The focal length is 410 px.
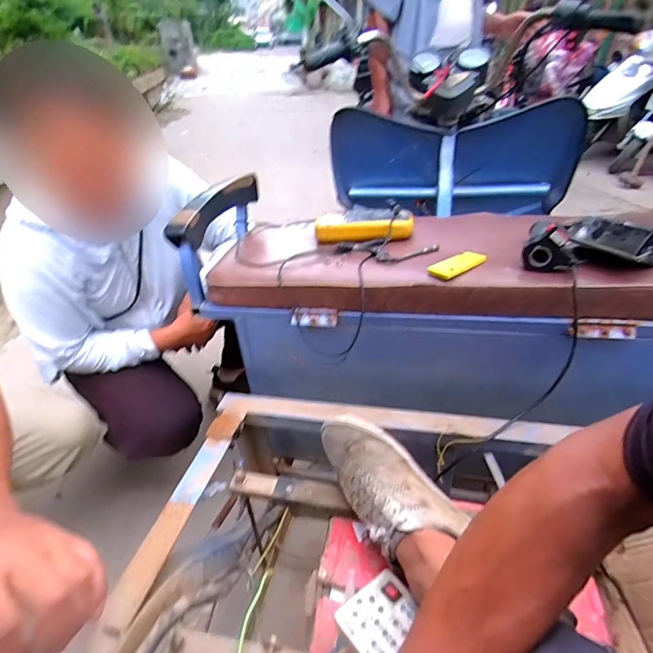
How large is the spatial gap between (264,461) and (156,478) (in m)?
0.518

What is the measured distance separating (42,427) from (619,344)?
39.03 inches

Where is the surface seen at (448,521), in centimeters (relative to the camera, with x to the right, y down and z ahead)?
(13.5, 21.6, 45.5)

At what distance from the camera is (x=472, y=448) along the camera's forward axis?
586 mm

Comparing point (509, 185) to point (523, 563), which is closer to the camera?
point (523, 563)

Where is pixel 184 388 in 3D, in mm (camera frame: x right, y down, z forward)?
(-332, 145, 963)

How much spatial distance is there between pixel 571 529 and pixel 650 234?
1.493ft

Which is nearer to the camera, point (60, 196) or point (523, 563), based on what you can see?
point (523, 563)

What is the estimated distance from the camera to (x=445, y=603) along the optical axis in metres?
0.283

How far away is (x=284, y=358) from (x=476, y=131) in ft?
2.605

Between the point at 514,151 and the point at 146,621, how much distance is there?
1.215 meters

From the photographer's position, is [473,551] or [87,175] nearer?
[473,551]

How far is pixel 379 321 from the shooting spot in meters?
0.628

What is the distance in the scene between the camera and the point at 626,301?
0.541 m

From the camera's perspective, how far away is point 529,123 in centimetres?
99.4

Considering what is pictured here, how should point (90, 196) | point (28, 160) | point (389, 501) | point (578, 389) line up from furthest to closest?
point (90, 196) > point (28, 160) > point (578, 389) > point (389, 501)

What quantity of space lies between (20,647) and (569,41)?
130.1 cm

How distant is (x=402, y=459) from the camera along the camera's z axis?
501mm

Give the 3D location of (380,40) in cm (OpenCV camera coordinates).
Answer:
(13.2, -69.2, 99.5)

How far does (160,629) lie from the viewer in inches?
17.52

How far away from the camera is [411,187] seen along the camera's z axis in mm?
1213

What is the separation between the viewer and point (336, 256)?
680 mm

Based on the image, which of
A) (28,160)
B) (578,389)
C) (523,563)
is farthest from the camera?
(28,160)
